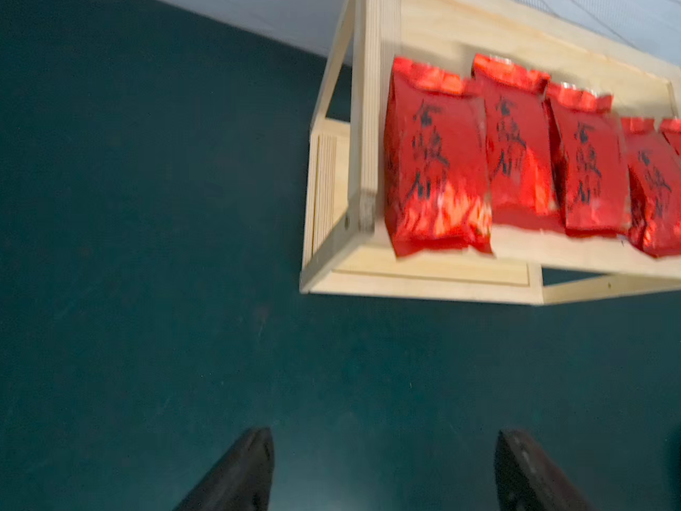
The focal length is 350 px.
Q: At what distance from the camera does the spot at pixel x=620, y=316 appear?
(a) 253 mm (b) 469 mm
A: (b)
Q: So how far away from us is the spot at pixel x=37, y=354 in this picture?
(a) 658 mm (b) 326 mm
A: (b)
Q: What is the depth value of the spot at pixel x=90, y=30?
(a) 188 mm (b) 390 mm
A: (b)
Q: I'm wondering how far the spot at pixel x=90, y=30 is from the spot at pixel x=37, y=354.
(a) 296 mm (b) 39 mm (c) 76 mm (d) 150 mm
A: (a)
Q: Of the spot at pixel x=9, y=141 and the spot at pixel x=475, y=226, which sits deeper in the scene?
(a) the spot at pixel x=475, y=226 (b) the spot at pixel x=9, y=141
A: (b)
Q: What depth would a depth sensor at the camera report for the spot at pixel x=171, y=317?
(a) 503 mm (b) 351 mm (c) 244 mm (d) 170 mm
A: (b)
